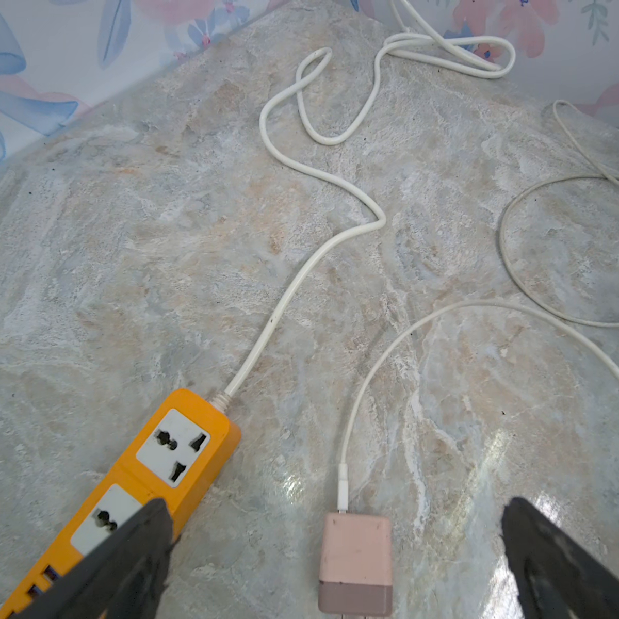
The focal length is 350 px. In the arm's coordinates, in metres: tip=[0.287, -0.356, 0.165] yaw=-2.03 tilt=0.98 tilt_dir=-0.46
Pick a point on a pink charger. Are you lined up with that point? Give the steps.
Pink charger: at (355, 557)
Going straight down, the gripper lands at: (338, 518)
Offset right in the picture: about 0.010 m
Offset up in the picture: about -0.018 m
Picture right, in the arm's axes = (cos(yaw), sin(yaw)) = (cos(-2.03), sin(-2.03)) = (-0.443, -0.896)
Picture up, in the arm's axes = (-sin(yaw), cos(yaw)) = (0.896, -0.443)
Move = offset right * picture right + offset up * picture up = 0.010 * (-0.443, -0.896) + (-0.018) * (0.896, -0.443) = (-0.021, -0.001) m
Target = tip + move = (0.287, -0.356) + (-0.021, -0.001) = (0.266, -0.357) m
Distance to move = sqrt((-0.021)^2 + (-0.001)^2) = 0.021 m
Lined up (within 0.02 m)? 0.021 >= 0.02, so no
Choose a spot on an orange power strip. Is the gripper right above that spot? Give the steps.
Orange power strip: at (171, 466)
Going straight down, the gripper lands at: (338, 518)
Offset right in the picture: about -0.102 m
Offset up in the picture: about 0.026 m
Picture right, in the arm's axes = (cos(yaw), sin(yaw)) = (cos(-2.03), sin(-2.03)) = (-0.443, -0.896)
Picture up, in the arm's axes = (-sin(yaw), cos(yaw)) = (0.896, -0.443)
Move = offset right * picture right + offset up * picture up = -0.102 * (-0.443, -0.896) + 0.026 * (0.896, -0.443) = (0.068, 0.080) m
Target = tip + move = (0.287, -0.356) + (0.068, 0.080) = (0.355, -0.276) m
Distance to move = sqrt(0.068^2 + 0.080^2) = 0.105 m
Lined up (within 0.02 m)? 0.105 >= 0.02, so no
